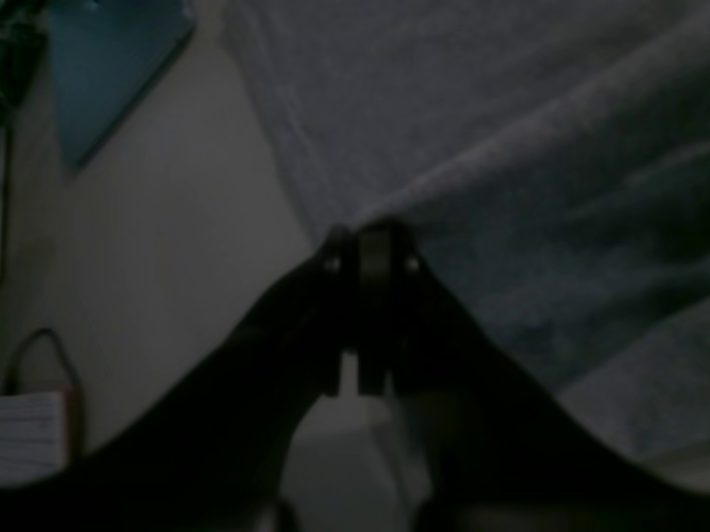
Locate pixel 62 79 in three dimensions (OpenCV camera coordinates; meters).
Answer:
(-0.311, -0.199, 0.435)

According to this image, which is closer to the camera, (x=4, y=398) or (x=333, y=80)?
(x=333, y=80)

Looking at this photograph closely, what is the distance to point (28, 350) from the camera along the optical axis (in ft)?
1.37

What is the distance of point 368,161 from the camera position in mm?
229

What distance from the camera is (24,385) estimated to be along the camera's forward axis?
41.2 centimetres

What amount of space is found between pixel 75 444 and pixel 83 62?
1.199ft

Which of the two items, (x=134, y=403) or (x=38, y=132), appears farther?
(x=38, y=132)

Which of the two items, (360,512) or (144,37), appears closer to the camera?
(360,512)

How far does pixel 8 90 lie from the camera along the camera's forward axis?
19.52 inches

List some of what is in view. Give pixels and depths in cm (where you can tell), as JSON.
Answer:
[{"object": "cloth", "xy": [551, 148]}, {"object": "blue board", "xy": [108, 67], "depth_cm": 38.1}]

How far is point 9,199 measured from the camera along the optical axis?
0.49 m

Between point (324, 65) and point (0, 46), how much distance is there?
0.49 metres

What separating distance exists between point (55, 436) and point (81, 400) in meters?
0.03

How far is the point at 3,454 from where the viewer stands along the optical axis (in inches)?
15.39

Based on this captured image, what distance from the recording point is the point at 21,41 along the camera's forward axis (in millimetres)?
479

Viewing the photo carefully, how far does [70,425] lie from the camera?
1.119 ft

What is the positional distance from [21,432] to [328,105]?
0.40m

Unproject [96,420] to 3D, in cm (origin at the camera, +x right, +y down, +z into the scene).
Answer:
(-21.5, 12.9, 33.8)
